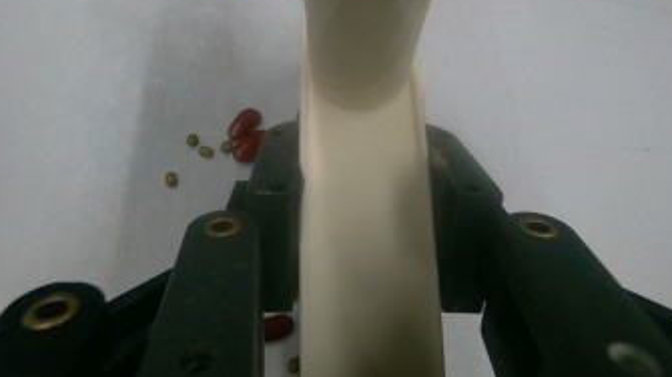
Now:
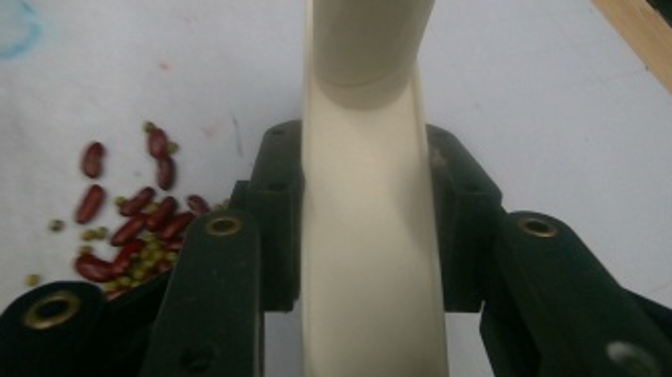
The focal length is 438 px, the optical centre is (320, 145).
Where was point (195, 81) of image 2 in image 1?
hidden
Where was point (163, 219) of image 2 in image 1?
hidden
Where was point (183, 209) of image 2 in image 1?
hidden
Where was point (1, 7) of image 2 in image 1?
out of view
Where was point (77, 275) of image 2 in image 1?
hidden
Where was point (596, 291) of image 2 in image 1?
on the gripper
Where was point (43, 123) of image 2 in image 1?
[251, 52]
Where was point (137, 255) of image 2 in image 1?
hidden
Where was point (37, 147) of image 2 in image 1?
[244, 72]
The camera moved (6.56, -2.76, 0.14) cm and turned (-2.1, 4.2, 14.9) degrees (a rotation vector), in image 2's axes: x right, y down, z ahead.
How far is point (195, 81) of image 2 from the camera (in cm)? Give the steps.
Match in image 1: hidden, so can't triangulate
Depth by eye: about 21.7 cm
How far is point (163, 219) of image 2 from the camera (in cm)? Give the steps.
Match in image 1: hidden, so can't triangulate
Depth by eye: about 17.8 cm
